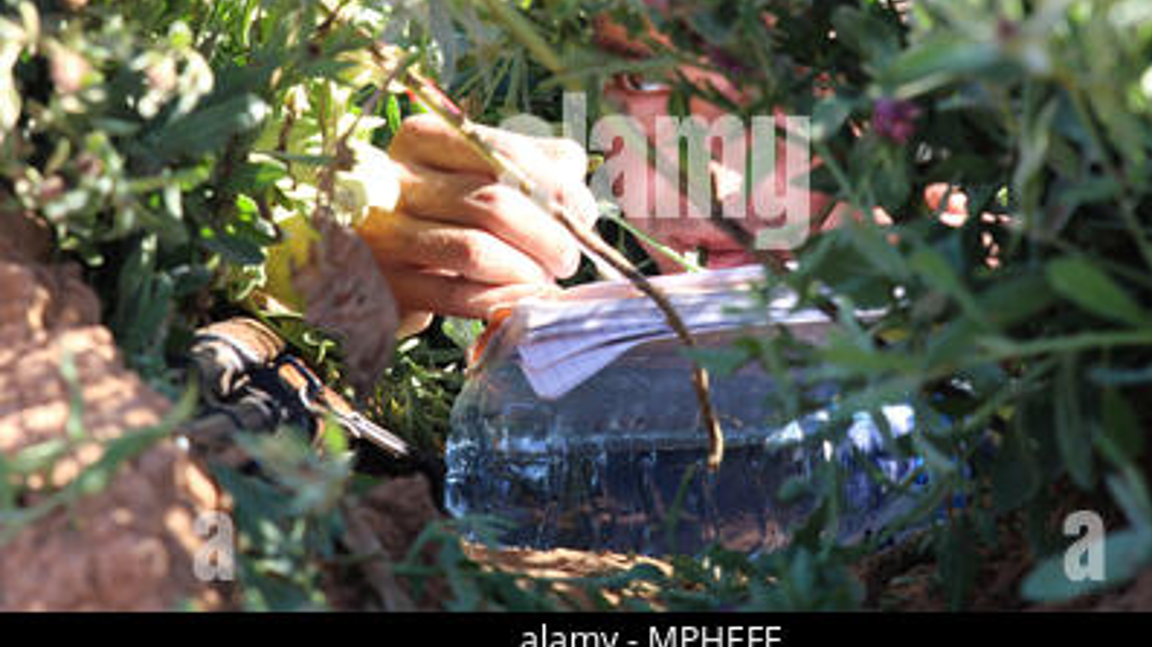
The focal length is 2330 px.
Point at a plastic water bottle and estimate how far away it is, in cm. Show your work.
Pixel: (654, 459)
Edge pixels: (451, 454), (921, 483)
Size in the image = √((921 - 451)² + (483 - 454)²) = 471 px
True size ≈ 22.4 cm
Distance from the camera = focal length × true size / size in the image = 2330 × 22.4 / 471 = 110.8 cm
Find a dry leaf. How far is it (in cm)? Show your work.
Pixel: (349, 300)
Edge pixels: (320, 210), (375, 381)
Size in the image = √((375 - 320)² + (381 - 210)²) = 180 px
True size ≈ 6.2 cm
Distance from the camera = focal length × true size / size in the image = 2330 × 6.2 / 180 = 80.3 cm
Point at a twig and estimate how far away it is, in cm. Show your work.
Pixel: (584, 242)
Edge pixels: (413, 76), (723, 456)
Size in the image = √((723 - 413)² + (456 - 76)²) = 490 px
True size ≈ 17.5 cm
Distance from the camera = focal length × true size / size in the image = 2330 × 17.5 / 490 = 83.2 cm
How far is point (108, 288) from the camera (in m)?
0.857
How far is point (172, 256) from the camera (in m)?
0.882
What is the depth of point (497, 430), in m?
1.137
